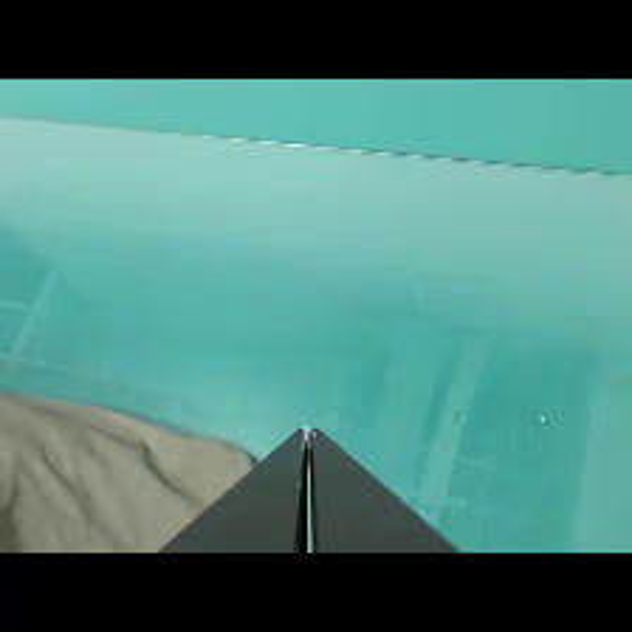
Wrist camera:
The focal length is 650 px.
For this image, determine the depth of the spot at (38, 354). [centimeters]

Its depth is about 67.8cm.

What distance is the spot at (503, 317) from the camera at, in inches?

About 23.3in.

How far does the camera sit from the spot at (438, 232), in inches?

25.0in from the camera.

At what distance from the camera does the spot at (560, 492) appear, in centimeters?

Approximately 52.0cm.

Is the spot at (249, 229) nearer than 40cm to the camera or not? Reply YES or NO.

NO

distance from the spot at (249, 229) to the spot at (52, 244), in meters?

I'd say 0.232m.

